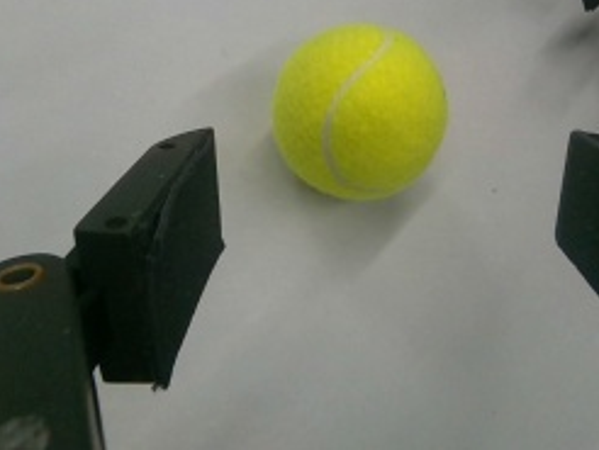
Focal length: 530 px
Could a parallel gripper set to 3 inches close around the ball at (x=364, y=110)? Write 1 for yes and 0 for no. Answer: 1
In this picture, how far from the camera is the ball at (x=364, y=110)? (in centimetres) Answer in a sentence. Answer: Along the camera's viewing axis, the ball at (x=364, y=110) is 17.3 centimetres out.
